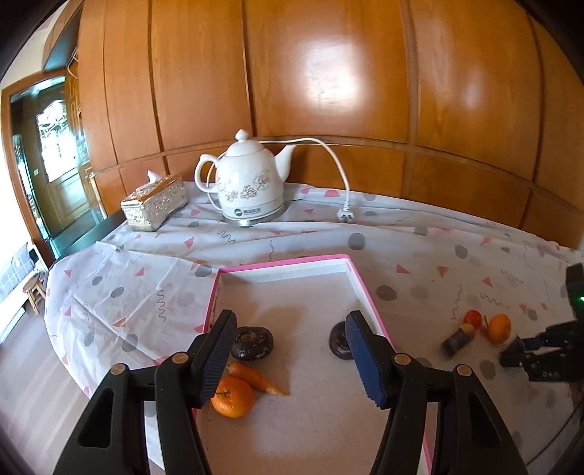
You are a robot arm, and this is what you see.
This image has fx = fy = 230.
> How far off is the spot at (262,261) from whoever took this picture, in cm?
36.6 centimetres
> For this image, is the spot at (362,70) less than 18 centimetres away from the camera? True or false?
False
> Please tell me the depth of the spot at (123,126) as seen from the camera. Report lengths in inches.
24.0 inches
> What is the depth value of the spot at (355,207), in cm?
50.1 centimetres
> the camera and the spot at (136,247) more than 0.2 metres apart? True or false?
True
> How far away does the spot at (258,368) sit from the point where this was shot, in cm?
21.0 centimetres
